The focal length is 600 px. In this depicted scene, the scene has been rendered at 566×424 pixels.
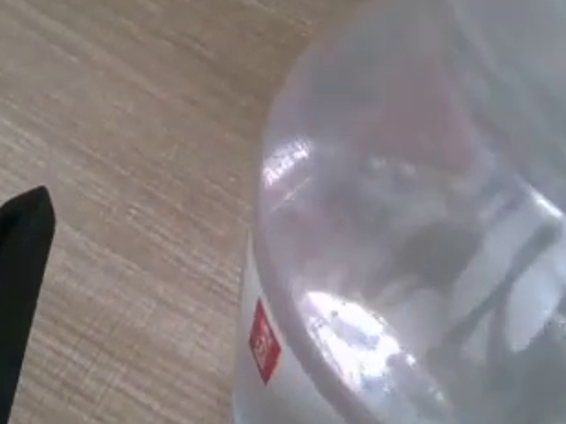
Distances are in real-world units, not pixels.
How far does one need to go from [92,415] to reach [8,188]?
0.086 metres

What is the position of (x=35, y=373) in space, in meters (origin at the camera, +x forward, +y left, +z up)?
(0.186, 0.079, -0.052)

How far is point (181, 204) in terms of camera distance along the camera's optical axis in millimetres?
216

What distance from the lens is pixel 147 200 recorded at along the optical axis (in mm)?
214

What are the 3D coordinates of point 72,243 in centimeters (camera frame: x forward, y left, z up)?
(20.4, 7.3, -1.1)

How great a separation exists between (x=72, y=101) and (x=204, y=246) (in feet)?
0.252

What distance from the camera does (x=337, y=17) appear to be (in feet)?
0.846

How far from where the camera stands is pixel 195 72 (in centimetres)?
23.8

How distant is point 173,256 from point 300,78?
3.52 inches

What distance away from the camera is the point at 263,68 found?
0.243 meters

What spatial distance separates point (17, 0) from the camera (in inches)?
9.44

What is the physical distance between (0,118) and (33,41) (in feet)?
0.119

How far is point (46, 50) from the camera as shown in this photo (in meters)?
0.233

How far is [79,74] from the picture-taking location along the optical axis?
0.231 metres

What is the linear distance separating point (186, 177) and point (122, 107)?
3.8cm

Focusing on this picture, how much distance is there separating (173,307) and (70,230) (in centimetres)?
4.6

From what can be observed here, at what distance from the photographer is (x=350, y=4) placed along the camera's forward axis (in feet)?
0.858

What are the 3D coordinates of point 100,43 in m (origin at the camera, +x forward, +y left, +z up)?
(0.237, 0.073, 0.067)
